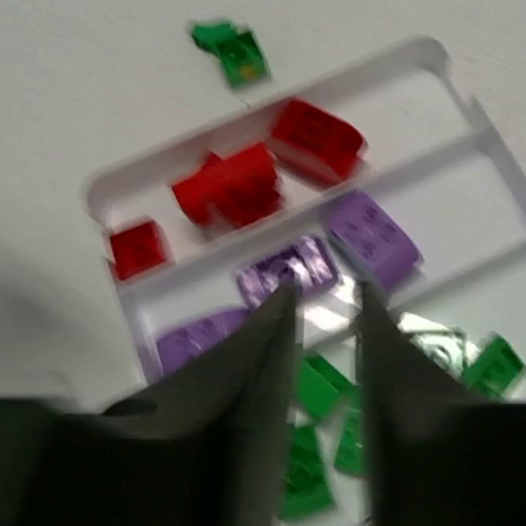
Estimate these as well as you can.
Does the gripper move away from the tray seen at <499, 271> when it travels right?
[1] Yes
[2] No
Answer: 2
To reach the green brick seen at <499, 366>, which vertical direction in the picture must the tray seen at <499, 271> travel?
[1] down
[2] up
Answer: 1
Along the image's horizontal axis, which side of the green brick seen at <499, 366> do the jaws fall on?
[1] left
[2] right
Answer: 1
